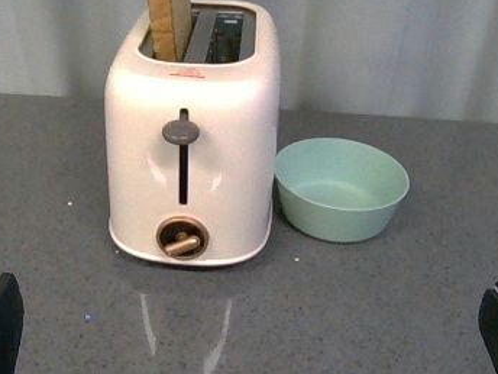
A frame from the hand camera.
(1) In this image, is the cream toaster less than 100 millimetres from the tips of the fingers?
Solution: no
